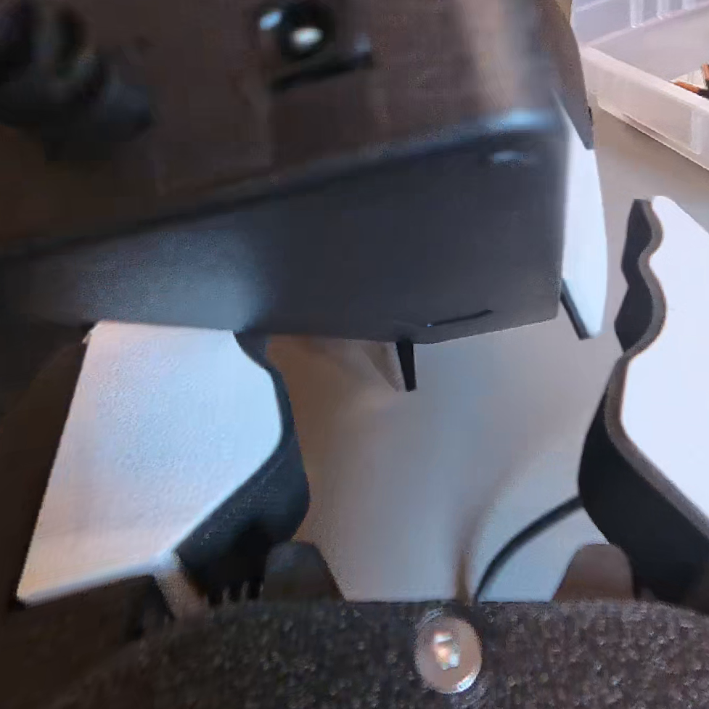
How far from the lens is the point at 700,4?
1.188 feet

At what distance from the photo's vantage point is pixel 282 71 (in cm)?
5.3

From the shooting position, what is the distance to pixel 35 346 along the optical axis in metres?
0.307

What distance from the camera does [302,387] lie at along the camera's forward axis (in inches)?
12.03

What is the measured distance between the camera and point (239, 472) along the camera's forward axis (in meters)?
0.075

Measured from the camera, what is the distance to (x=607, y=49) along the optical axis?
1.227 feet

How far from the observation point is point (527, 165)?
0.052 metres

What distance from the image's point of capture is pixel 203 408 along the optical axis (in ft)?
0.274

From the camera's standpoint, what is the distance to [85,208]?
0.192 feet
